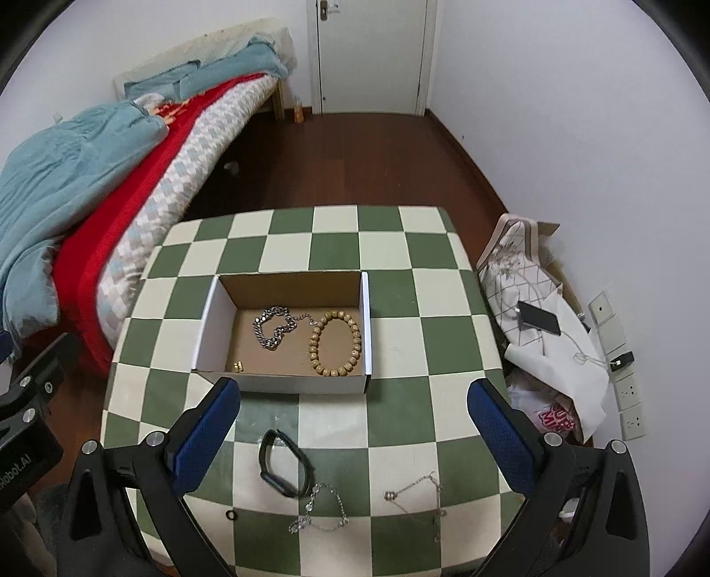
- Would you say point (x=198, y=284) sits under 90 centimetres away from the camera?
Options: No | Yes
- Yes
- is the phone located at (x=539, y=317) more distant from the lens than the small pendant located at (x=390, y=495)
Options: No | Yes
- Yes
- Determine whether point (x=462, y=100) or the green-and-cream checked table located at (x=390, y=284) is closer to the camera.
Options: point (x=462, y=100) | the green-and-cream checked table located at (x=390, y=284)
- the green-and-cream checked table located at (x=390, y=284)
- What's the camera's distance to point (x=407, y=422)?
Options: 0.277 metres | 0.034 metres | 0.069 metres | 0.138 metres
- 0.277 metres
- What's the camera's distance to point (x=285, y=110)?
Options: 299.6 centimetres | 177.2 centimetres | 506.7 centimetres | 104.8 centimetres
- 177.2 centimetres
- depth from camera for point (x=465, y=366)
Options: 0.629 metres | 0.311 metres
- 0.311 metres
